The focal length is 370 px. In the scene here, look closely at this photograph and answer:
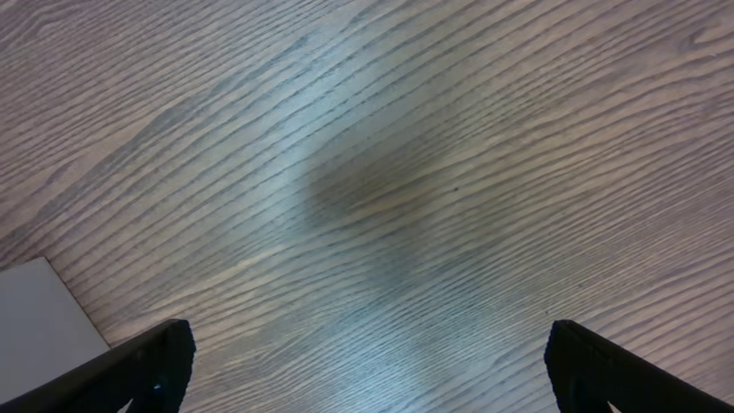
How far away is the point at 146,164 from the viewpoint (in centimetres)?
26.3

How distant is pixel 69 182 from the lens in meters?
0.263

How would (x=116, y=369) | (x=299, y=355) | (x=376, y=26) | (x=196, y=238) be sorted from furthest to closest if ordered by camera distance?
(x=299, y=355)
(x=196, y=238)
(x=376, y=26)
(x=116, y=369)

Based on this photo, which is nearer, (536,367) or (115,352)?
(115,352)

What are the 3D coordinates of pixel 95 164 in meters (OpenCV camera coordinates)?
(-0.190, -0.029, 0.261)

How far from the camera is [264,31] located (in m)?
0.248

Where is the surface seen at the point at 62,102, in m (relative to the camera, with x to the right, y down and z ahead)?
(-0.207, -0.070, 0.253)

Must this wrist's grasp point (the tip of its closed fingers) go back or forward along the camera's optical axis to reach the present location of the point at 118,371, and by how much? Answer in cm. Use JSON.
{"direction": "back", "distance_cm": 2.5}

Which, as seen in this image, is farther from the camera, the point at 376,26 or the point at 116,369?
the point at 376,26

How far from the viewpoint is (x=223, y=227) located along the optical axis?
10.75 inches

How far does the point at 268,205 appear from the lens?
271mm

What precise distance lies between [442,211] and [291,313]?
13.9cm

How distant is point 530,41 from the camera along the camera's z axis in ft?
0.835

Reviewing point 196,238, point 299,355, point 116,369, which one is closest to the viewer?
point 116,369

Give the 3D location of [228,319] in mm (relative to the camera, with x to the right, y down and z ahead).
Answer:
(-104, 89, 287)

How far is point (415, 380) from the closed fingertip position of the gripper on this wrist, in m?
0.239

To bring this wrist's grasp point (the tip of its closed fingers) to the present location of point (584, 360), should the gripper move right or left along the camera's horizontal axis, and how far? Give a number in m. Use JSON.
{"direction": "right", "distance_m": 0.047}

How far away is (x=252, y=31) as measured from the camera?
0.248 metres

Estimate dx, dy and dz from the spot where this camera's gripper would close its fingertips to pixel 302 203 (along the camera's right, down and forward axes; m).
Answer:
(-0.045, -0.036, 0.177)

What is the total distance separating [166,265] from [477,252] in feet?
0.769

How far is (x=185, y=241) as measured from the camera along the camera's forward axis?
27.4cm

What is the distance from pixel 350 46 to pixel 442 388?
10.79 inches

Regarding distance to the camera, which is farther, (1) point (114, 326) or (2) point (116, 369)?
(1) point (114, 326)

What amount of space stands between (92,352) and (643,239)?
436mm

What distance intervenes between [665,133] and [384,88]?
20.9 cm

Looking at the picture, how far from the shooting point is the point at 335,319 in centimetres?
29.0

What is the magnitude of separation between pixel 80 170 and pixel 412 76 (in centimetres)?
24.3
